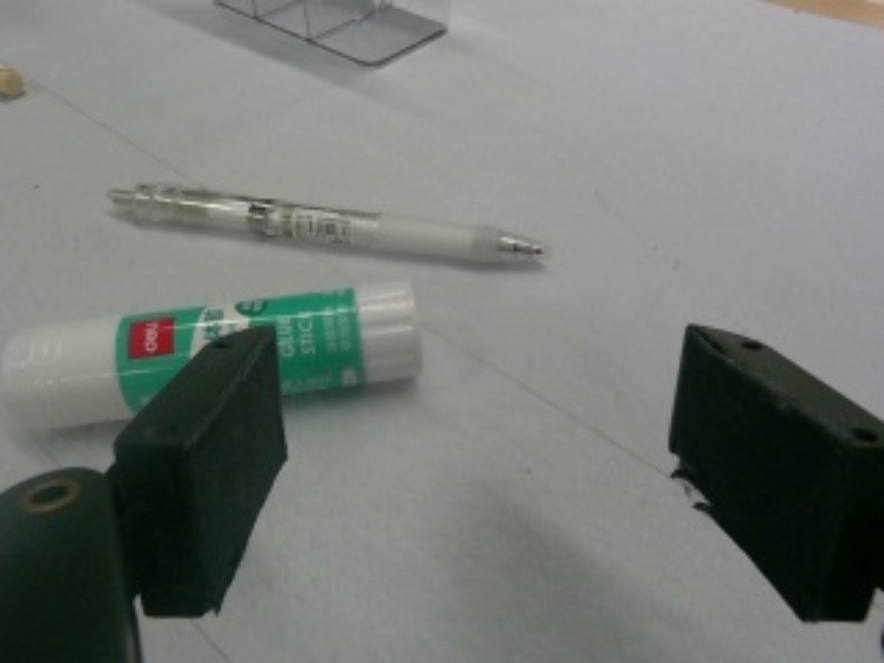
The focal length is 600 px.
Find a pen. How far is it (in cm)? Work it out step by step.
Location: (158, 203)
Opposite edges: (111, 197), (547, 253)
Size in the image = √((547 - 111)² + (253 - 197)²) = 440 px
True size ≈ 14.9 cm
Distance = focal length × true size / size in the image = 600 × 14.9 / 440 = 20.3 cm
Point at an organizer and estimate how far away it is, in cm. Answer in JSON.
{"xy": [366, 29], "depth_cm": 30.4}
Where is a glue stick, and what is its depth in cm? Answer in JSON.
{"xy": [87, 368], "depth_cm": 13.8}
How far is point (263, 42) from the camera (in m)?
0.30
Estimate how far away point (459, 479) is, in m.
0.14
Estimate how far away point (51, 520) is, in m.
0.06
